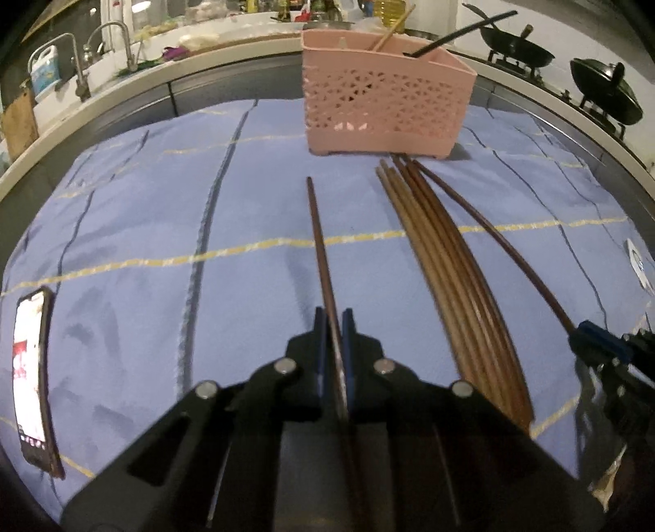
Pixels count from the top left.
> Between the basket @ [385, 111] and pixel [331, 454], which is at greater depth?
The basket @ [385, 111].
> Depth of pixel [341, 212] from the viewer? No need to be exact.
18 cm.
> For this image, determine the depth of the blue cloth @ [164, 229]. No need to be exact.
16 cm.
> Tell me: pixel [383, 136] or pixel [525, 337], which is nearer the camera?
Pixel [525, 337].
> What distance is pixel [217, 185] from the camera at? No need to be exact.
19 cm.
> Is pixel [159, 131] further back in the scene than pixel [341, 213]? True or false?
True.
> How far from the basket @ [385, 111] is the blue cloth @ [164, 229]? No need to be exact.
21 cm.
